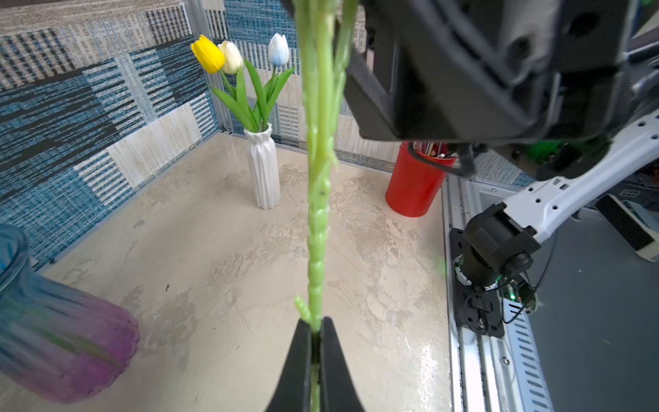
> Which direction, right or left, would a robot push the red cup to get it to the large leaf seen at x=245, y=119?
left
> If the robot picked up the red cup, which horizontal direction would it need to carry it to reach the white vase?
left
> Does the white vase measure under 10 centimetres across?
yes
